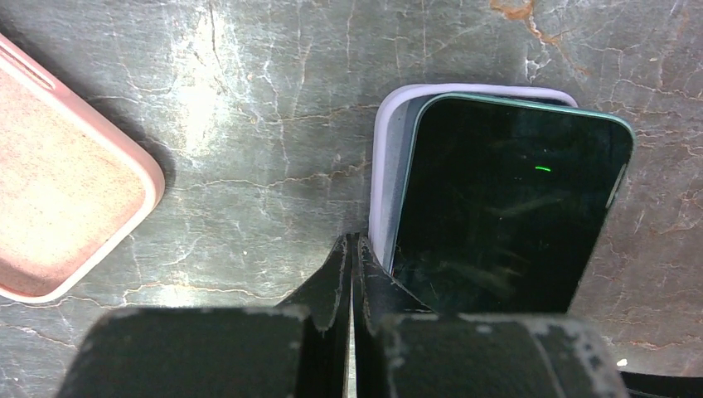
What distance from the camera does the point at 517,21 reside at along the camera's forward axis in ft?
0.41

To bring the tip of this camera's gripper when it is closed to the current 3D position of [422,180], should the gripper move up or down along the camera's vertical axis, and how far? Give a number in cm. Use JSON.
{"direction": "up", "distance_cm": 2.6}

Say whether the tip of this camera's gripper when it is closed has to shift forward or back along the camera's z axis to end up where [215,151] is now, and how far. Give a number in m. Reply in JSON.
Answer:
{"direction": "back", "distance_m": 0.021}

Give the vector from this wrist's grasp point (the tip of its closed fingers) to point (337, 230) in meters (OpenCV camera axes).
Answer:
(-0.006, -0.006, 0.000)

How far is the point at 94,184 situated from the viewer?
0.12 metres

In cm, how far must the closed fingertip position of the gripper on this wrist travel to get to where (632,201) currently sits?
13.1

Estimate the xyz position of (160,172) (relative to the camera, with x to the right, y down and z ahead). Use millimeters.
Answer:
(-69, -10, 125)

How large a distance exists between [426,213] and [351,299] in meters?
0.06

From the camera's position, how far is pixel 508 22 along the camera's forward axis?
0.12 meters

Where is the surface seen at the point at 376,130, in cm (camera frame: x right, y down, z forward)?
(0.7, -2.5, 13.0)

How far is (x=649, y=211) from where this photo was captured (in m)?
0.17

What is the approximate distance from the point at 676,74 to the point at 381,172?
0.12m

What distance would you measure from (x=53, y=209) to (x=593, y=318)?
0.26 m

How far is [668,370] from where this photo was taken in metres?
0.23

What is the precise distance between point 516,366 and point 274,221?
0.12 metres

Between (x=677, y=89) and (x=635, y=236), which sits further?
(x=635, y=236)

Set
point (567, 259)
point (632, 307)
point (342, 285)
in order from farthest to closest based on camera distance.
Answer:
point (632, 307) > point (567, 259) > point (342, 285)

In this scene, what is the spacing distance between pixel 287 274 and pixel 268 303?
0.70 inches

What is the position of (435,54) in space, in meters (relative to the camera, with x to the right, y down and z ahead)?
(0.027, -0.051, 0.125)

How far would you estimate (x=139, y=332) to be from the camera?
0.03 meters

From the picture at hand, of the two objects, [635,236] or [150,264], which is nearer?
[150,264]

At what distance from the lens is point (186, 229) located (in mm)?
139

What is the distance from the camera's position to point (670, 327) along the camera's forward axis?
0.680ft

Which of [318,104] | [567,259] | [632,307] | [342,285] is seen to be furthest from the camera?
[632,307]

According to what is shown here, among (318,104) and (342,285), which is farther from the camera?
(318,104)

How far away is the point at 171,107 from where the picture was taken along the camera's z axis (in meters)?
0.12

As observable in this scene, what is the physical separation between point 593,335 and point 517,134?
0.369 ft
